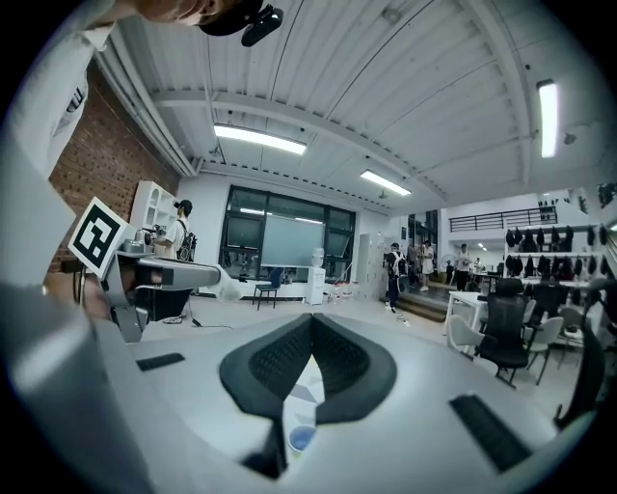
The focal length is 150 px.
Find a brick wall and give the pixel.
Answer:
(98, 162)

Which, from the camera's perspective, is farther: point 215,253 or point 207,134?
point 215,253

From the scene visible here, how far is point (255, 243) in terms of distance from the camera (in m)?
3.40

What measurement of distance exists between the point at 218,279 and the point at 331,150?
257.4 centimetres

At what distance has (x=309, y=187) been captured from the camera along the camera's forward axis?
11.349 feet

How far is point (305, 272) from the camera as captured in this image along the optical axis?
12.643 feet

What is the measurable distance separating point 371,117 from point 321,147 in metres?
0.93

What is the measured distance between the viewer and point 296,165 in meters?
2.73

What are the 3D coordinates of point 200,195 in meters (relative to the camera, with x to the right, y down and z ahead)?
(-2.507, -1.071, 2.647)

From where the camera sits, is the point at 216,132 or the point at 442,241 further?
the point at 442,241

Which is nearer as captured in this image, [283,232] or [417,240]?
[283,232]

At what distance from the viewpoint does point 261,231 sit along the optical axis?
11.133 feet

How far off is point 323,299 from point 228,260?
2457 millimetres

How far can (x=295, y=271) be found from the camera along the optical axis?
3751mm

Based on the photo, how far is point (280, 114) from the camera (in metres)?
1.30

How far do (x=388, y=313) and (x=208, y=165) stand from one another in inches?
204.01

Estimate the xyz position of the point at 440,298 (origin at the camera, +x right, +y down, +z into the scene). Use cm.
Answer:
(330.8, 143.5, 294.7)

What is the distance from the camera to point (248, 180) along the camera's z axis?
3.00 metres
